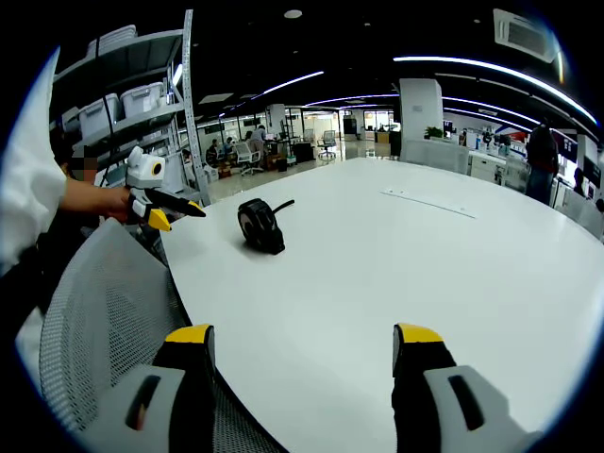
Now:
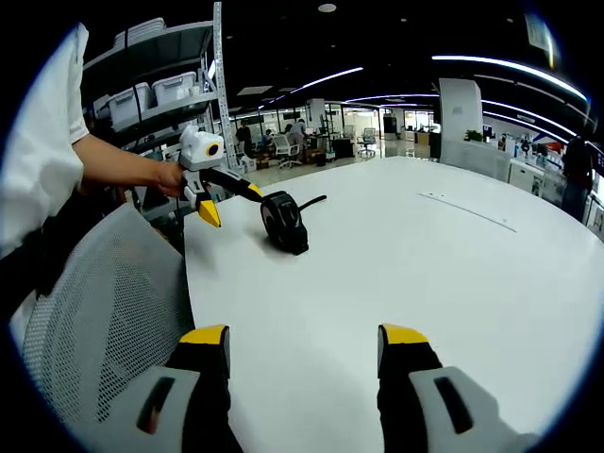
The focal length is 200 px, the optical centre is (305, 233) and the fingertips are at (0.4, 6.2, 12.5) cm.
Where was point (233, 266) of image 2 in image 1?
[218, 269]
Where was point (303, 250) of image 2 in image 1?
[280, 250]
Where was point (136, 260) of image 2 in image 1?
[128, 270]
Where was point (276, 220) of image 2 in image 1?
[254, 225]
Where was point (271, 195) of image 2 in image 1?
[247, 203]
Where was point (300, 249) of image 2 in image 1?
[277, 249]
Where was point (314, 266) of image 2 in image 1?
[292, 266]
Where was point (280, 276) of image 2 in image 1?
[263, 275]
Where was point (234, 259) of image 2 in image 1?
[216, 262]
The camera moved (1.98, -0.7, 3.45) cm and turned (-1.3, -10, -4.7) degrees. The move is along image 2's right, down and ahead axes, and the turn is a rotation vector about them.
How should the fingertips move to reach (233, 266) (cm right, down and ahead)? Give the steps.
Same point in image 1: (218, 269)
Lens distortion: too large to triangulate
Estimated depth ≈ 30.1 cm
Right of the camera ≈ -11.4 cm
Down from the camera ≈ 5.3 cm
Offset = (right, down, depth) − fingertips = (-11.4, 5.3, 30.1) − (0.4, 6.2, 12.5) = (-11.8, -0.9, 17.6) cm
Between the fingers? no
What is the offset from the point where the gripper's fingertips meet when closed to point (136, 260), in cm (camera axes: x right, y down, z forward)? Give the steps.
Same point in image 1: (128, 270)
Lens distortion: too large to triangulate
Estimated depth ≈ 20.8 cm
Right of the camera ≈ -24.2 cm
Down from the camera ≈ 3.8 cm
Offset = (right, down, depth) − fingertips = (-24.2, 3.8, 20.8) − (0.4, 6.2, 12.5) = (-24.6, -2.4, 8.3) cm
Between the fingers? no
